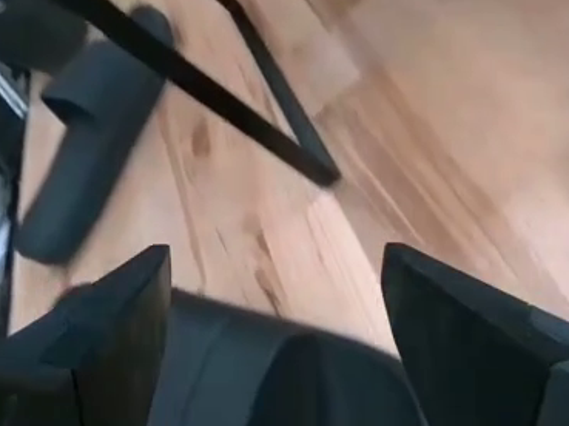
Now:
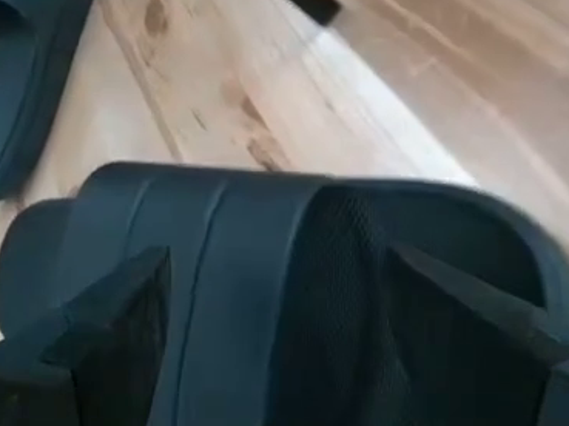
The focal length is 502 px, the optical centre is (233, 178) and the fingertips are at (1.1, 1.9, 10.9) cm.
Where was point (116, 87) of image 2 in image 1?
[160, 190]
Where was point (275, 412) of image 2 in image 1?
out of view
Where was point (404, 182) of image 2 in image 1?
[361, 344]
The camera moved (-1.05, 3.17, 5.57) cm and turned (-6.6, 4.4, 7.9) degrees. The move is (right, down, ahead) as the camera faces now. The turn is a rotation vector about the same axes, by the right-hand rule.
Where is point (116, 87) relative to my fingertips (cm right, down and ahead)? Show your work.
In image 1: (160, 190)
Lens distortion: small
Without the rotation = (160, 190) rotated by (6.6, -4.4, -7.9) degrees = (118, 145)
Parallax in y = 145 - 87 = 58 px
Pixels from centre = 145 - 178 = -33 px
Depth = (focal length * move down - pixels from centre * move ahead) / parallax = (502 * 3.17 - (-33) * 5.57) / 58 = (1591.34 - (-183.81)) / 58 = 1775.15 / 58 = 30.6 cm
Right of the camera = (x - centre x) * depth / focal length = (116 - 233) * 30.6 / 502 = -7.1 cm
Down from the camera = (y - centre y) * depth / focal length = (87 - 178) * 30.6 / 502 = -5.5 cm
Offset = (right, down, depth) - fingertips = (-7.1, -5.5, 30.6) - (1.1, 1.9, 10.9) = (-8.2, -7.4, 19.7) cm
Between the fingers? no
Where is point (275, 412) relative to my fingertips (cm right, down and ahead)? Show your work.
In image 1: out of view, so can't triangulate
Estimated depth: about 11.9 cm
Right of the camera = (x - centre x) * depth / focal length = (275 - 233) * 11.9 / 502 = 1.0 cm
Down from the camera = (y - centre y) * depth / focal length = (412 - 178) * 11.9 / 502 = 5.5 cm
Offset = (right, down, depth) - fingertips = (1.0, 5.5, 11.9) - (1.1, 1.9, 10.9) = (-0.1, 3.6, 1.0) cm
Between the fingers? no
